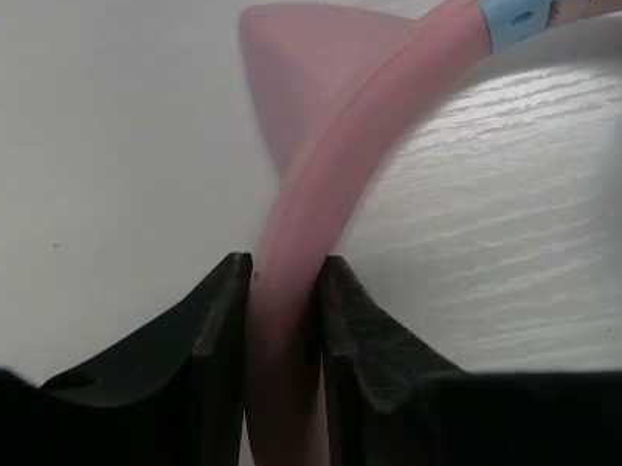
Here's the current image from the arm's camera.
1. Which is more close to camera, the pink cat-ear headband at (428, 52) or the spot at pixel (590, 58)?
pink cat-ear headband at (428, 52)
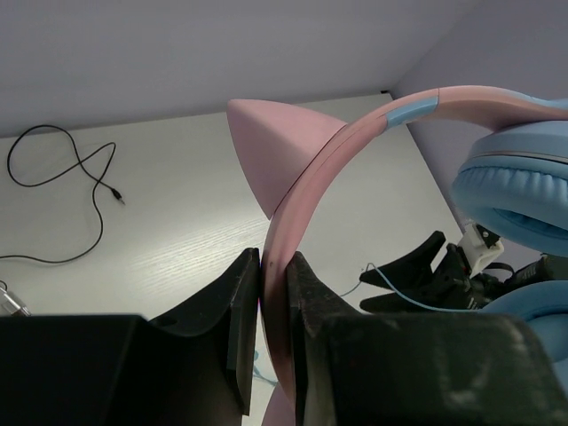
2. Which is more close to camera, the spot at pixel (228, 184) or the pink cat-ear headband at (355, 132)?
pink cat-ear headband at (355, 132)
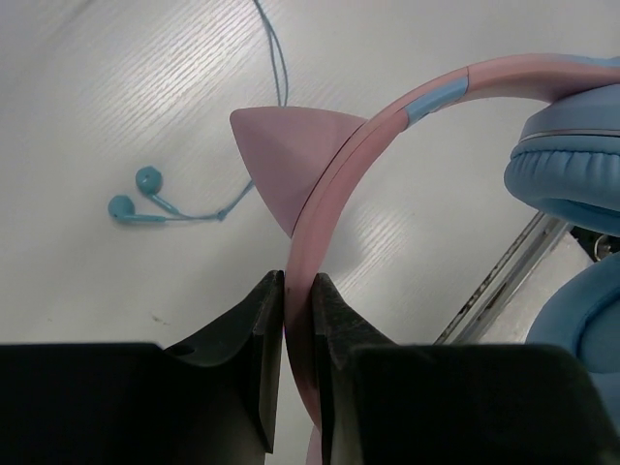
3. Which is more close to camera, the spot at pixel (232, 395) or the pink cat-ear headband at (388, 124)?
spot at pixel (232, 395)
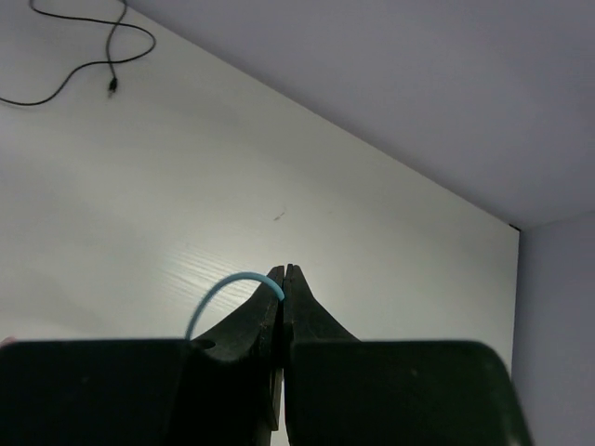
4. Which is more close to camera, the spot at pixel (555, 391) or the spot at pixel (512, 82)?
spot at pixel (512, 82)
